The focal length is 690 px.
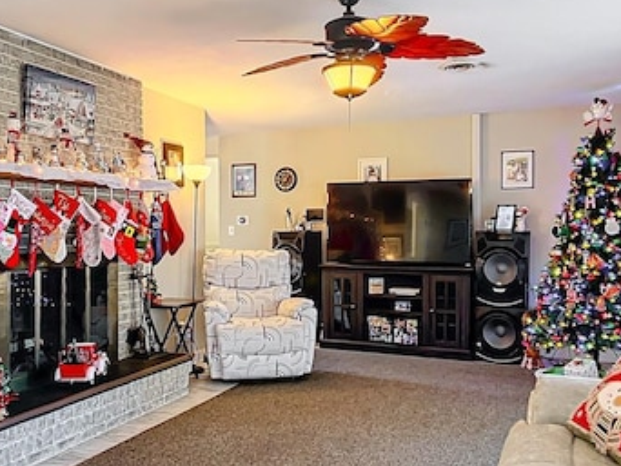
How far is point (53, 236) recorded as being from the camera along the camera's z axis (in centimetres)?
409

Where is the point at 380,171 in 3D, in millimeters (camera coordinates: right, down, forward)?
(737, -666, 7438)

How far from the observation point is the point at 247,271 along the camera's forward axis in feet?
20.0

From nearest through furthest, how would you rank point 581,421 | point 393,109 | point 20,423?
point 581,421 < point 20,423 < point 393,109

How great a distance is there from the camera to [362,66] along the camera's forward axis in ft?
10.6

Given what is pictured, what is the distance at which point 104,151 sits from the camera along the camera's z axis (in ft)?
15.8

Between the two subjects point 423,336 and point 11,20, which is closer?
point 11,20

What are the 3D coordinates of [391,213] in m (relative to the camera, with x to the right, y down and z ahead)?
(0.80, -0.20, 6.96)

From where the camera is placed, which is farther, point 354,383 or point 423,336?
point 423,336

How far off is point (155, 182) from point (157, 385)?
58.2 inches

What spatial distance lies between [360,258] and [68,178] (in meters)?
3.60

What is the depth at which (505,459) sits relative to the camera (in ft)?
7.88

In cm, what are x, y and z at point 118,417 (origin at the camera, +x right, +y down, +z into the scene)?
(-119, 114, 418)

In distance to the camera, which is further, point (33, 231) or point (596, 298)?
point (596, 298)

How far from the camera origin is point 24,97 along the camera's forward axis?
4037 millimetres

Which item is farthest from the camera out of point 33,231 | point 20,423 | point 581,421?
point 33,231

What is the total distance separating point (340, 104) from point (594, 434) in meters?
4.27

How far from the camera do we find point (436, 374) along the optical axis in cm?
588

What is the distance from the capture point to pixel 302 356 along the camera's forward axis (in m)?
5.55

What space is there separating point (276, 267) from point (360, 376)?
1.22 m

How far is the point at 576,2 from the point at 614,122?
3.43 m

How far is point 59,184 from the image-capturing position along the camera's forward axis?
4.34 metres

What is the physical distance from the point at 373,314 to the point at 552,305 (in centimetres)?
196
